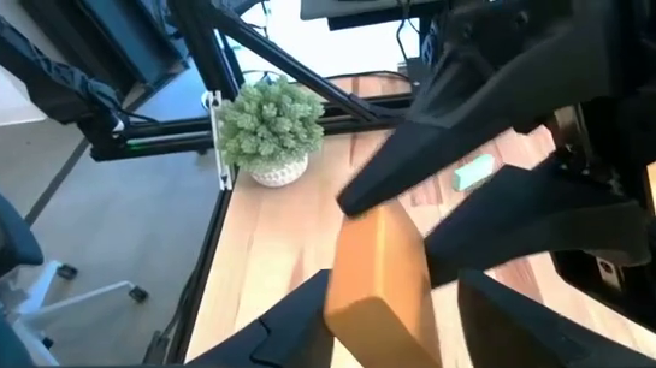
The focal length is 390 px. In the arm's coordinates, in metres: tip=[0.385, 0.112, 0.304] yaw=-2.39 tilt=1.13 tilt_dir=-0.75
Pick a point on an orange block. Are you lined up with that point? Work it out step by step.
Orange block: at (382, 302)
Where the gripper would land if it went straight down: (401, 284)
Gap right in the image: about -0.004 m
Gap up in the image: about -0.020 m
Image right, in the arm's axes = (cos(yaw), sin(yaw)) = (cos(-2.39), sin(-2.39)) = (-0.731, -0.683)
Image up, in the arm's axes = (-sin(yaw), cos(yaw)) = (0.683, -0.731)
Move = gap right * image right + gap up * image up = -0.004 * (-0.731, -0.683) + (-0.020) * (0.683, -0.731) = (-0.011, 0.017) m
New position = tip + move = (0.385, 0.112) + (-0.011, 0.017) = (0.374, 0.129) m
Length of the move = sqrt((-0.011)^2 + 0.017^2) = 0.02025 m
Lined up (within 0.02 m)? 0.02025 >= 0.02, so no
